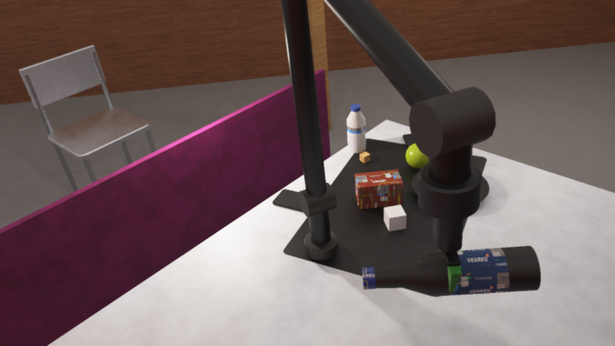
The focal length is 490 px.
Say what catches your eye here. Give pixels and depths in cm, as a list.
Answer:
- bottle (474, 270): 64.6 cm
- box (379, 189): 131.2 cm
- block (395, 217): 123.8 cm

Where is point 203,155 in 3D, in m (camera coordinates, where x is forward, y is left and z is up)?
(1.579, 0.336, 0.057)

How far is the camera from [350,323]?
3.387ft

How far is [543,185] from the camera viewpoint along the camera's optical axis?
1.366 meters

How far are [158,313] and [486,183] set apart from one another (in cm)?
92.3

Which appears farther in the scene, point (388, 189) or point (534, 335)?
point (388, 189)

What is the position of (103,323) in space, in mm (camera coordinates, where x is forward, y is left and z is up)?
(1089, 455, -334)

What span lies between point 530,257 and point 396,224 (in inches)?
24.08

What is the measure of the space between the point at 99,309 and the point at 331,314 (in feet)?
2.668

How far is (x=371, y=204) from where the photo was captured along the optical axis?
1.340m

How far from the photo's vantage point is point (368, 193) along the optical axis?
4.321 feet

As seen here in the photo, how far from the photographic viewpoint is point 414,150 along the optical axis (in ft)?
4.749

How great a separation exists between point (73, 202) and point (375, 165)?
87.2 cm

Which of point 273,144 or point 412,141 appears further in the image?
point 273,144

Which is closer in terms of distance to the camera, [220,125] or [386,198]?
[386,198]

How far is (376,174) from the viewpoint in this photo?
134.9 cm

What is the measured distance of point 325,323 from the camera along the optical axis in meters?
1.036

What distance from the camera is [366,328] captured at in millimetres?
1017
